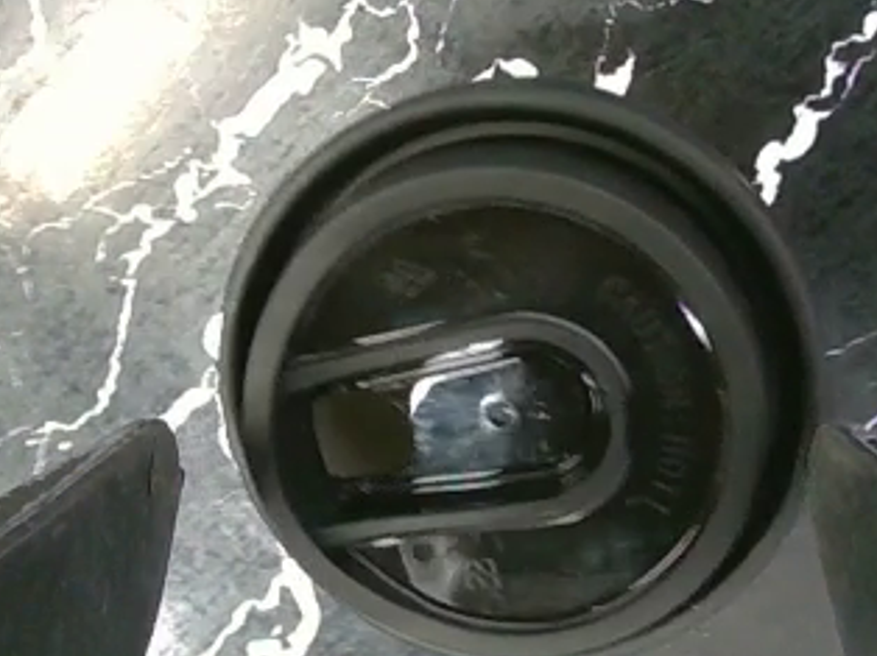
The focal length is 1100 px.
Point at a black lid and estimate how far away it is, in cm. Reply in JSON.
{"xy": [520, 361], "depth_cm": 14.6}
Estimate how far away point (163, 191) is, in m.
0.26
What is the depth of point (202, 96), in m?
0.25
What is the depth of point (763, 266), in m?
0.15
